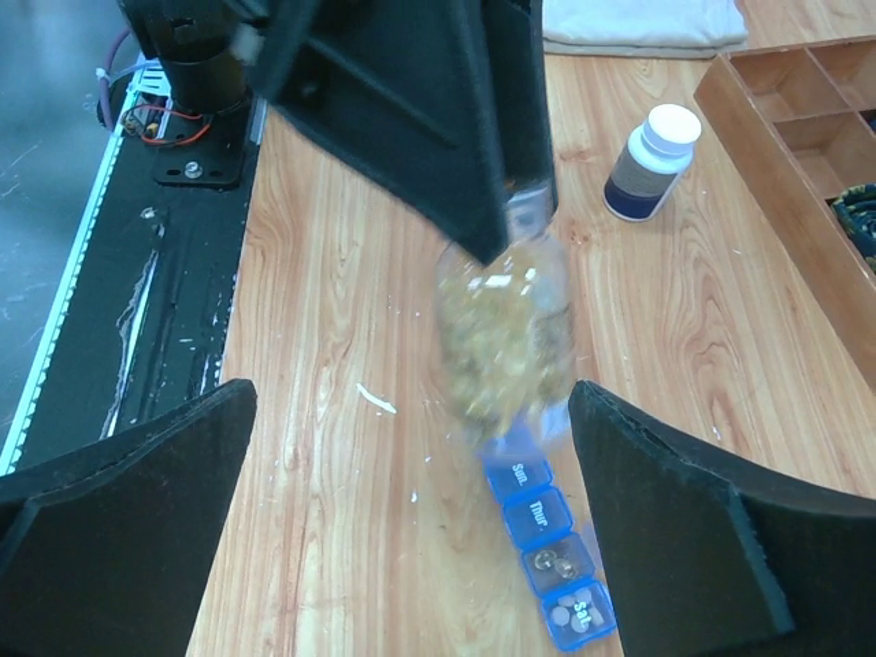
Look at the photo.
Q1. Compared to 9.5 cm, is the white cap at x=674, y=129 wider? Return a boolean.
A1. false

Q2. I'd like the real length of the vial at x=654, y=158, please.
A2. 9.5 cm

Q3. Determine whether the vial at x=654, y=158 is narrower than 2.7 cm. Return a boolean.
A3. false

